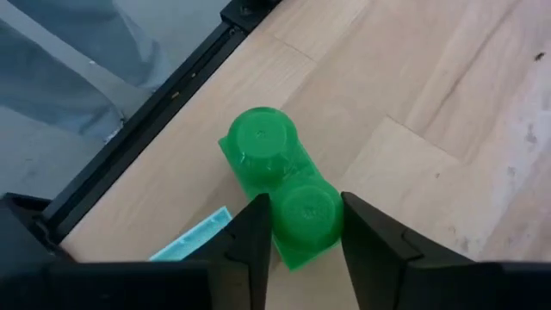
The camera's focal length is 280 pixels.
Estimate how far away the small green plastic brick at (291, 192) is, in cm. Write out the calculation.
True size ~ 5.7 cm
Edges: (246, 111), (324, 251)
Size in pixels = sqrt((324 - 246)**2 + (251 - 111)**2) = 160 px
Distance = focal length * true size / size in pixels = 280 * 5.7 / 160 = 10.0 cm
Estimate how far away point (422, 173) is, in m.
0.135
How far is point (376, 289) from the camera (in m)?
0.071
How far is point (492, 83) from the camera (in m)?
0.146
